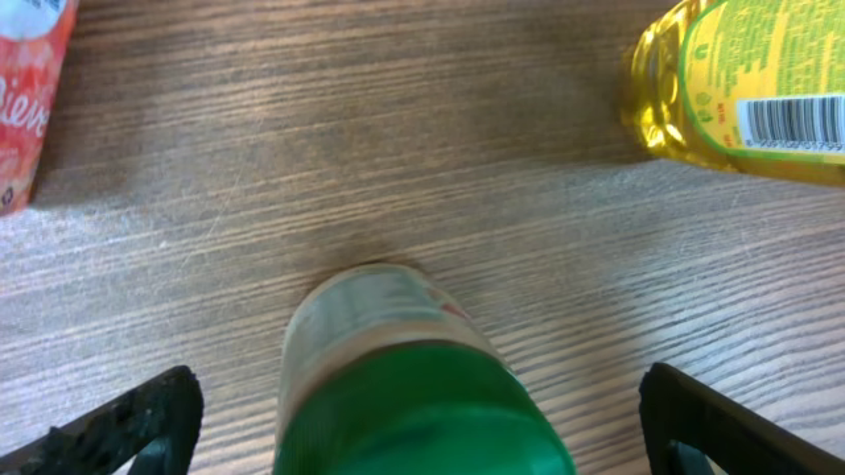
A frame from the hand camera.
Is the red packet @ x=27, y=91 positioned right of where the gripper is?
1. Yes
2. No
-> 2
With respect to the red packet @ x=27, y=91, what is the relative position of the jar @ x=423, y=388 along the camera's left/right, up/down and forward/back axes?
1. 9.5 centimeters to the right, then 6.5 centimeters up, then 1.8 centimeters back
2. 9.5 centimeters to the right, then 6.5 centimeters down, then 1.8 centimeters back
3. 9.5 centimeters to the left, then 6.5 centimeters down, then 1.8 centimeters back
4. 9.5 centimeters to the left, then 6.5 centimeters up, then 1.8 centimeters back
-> 2
